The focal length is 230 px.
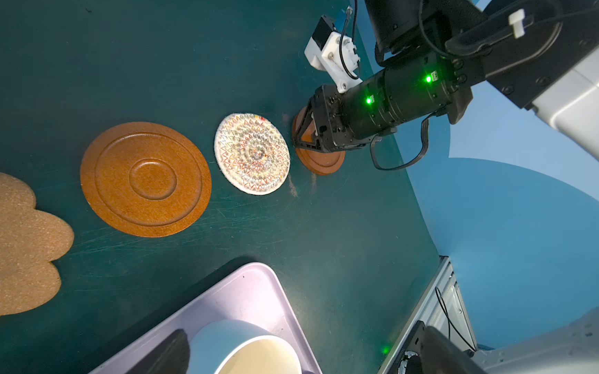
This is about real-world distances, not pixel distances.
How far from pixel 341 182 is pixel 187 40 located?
0.924 feet

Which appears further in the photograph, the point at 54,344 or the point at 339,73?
the point at 339,73

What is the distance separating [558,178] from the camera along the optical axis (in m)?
0.41

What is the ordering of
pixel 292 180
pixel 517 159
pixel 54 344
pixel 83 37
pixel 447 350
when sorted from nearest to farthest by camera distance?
pixel 447 350, pixel 54 344, pixel 83 37, pixel 292 180, pixel 517 159

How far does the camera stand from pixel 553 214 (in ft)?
1.41

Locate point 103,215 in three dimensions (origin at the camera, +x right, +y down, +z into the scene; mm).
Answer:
(-174, 24, 209)

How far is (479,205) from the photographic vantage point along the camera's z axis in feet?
1.65

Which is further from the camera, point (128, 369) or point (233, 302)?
point (233, 302)

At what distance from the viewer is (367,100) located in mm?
241

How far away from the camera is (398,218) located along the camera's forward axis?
1.609 feet

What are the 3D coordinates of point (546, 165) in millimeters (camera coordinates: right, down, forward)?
(449, -37, 413)

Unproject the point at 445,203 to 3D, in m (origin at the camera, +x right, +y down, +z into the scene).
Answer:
(0.351, 0.039, 0.546)

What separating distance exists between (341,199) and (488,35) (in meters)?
0.27

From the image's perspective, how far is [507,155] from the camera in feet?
1.46

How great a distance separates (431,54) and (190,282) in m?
0.30

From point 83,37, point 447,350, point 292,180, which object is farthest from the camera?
point 292,180

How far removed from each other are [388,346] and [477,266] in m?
0.33

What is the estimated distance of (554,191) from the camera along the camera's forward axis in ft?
1.37

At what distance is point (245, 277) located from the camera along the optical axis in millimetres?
272

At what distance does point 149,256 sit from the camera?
22.5 cm

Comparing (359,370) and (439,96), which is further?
(359,370)

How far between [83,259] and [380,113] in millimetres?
296

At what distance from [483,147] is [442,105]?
36.3 centimetres
